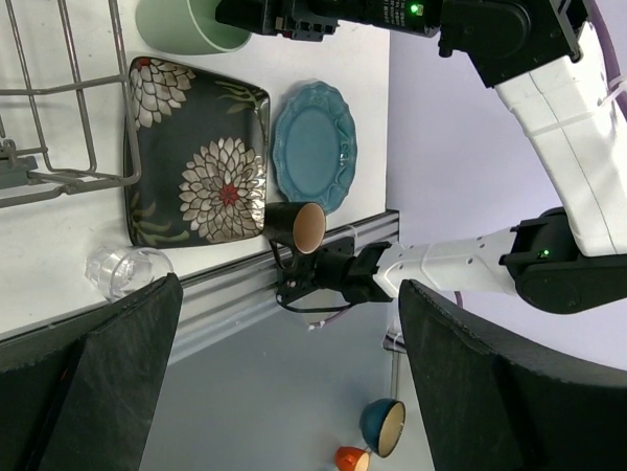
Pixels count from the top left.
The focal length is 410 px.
Of the spot at [186, 200] and the spot at [426, 143], the camera is closer to the spot at [186, 200].
When the spot at [165, 329] and the spot at [87, 324] are compared by distance to the camera, the closer is the spot at [87, 324].
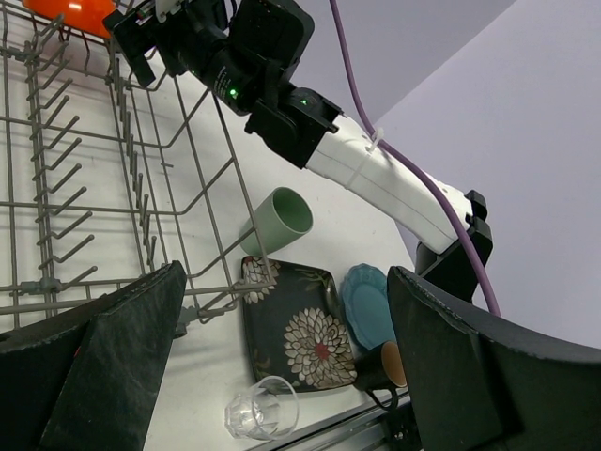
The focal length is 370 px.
Of the spot at [472, 119] and the spot at [584, 48], the camera is closer to the spot at [584, 48].
When the spot at [428, 424] and the spot at [107, 260] are compared by distance to the camera, the closer is the spot at [428, 424].
